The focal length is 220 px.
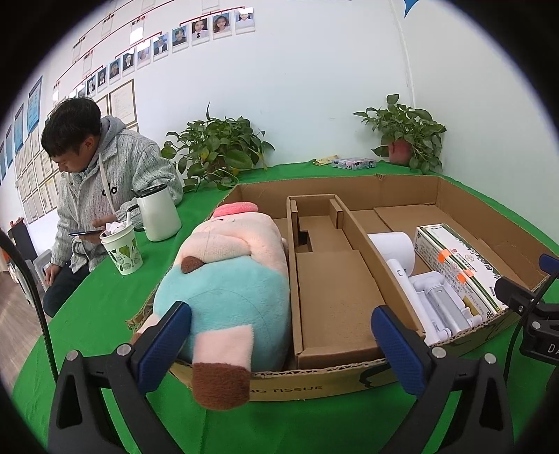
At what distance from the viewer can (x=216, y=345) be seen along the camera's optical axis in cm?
9.3

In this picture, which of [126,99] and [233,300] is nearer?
[233,300]

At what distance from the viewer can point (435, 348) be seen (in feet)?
0.201

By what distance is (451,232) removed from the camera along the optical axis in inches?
8.97

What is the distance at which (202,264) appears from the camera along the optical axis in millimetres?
132

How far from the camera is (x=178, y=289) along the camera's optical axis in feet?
0.380

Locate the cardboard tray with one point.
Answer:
(314,370)

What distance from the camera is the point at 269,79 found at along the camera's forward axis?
0.804 m

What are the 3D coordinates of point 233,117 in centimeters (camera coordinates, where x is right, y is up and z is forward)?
(-22.8, 60.2, 89.8)

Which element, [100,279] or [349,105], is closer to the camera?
[100,279]

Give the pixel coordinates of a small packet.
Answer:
[353, 162]

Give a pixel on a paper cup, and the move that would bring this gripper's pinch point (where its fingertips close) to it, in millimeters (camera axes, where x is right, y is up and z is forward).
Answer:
(122, 251), offset (-247, 20, 139)

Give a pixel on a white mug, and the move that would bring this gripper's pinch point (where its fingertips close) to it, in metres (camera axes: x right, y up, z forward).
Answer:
(157, 217), offset (-0.237, 0.084, 0.234)

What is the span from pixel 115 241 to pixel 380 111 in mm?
1077

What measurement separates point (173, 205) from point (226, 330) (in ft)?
1.225

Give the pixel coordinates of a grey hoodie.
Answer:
(94,168)

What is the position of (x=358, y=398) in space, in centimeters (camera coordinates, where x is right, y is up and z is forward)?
(5.5, -11.2, 11.7)

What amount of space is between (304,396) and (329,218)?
25.3cm

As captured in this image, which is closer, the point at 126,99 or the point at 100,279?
the point at 100,279

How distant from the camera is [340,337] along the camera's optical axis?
127mm

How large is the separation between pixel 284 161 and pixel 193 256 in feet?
3.139

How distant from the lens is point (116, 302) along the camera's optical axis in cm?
22.8
